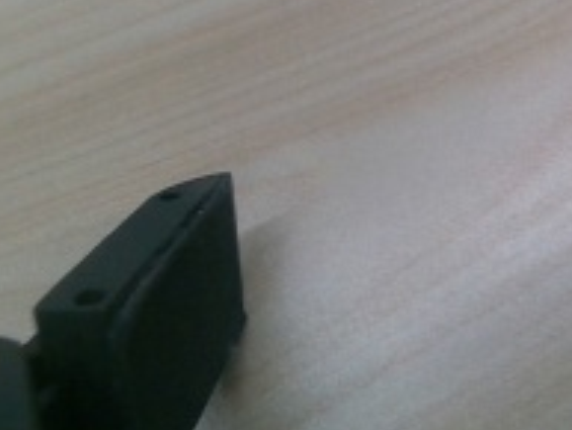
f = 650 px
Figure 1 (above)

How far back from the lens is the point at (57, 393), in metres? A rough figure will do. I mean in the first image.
roughly 0.07m
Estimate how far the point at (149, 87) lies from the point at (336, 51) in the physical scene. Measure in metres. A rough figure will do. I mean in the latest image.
roughly 0.04m
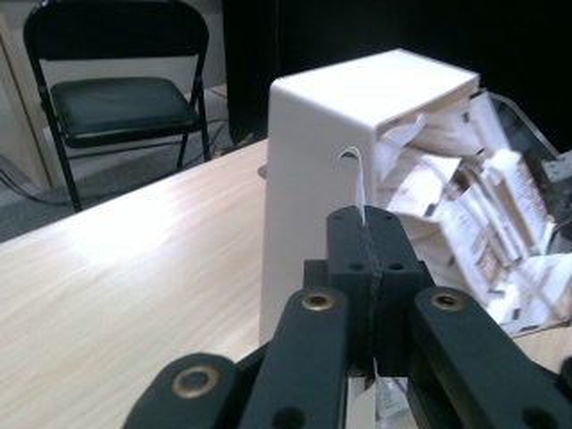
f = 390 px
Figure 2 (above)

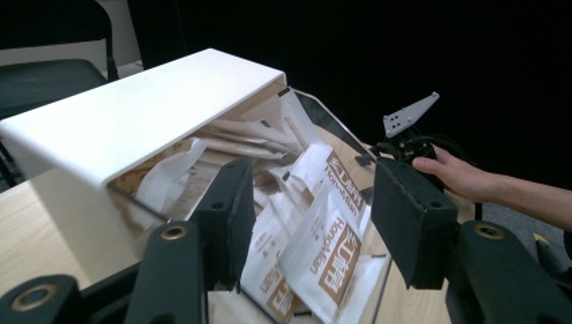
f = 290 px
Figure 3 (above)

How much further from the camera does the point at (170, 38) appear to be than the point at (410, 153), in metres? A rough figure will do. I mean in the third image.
roughly 0.98m
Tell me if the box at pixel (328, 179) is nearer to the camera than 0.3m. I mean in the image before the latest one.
yes
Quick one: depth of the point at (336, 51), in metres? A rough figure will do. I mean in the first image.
roughly 0.12m
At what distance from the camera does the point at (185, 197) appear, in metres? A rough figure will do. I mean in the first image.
roughly 0.09m
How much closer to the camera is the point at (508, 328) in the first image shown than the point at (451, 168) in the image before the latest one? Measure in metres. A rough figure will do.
0.10m
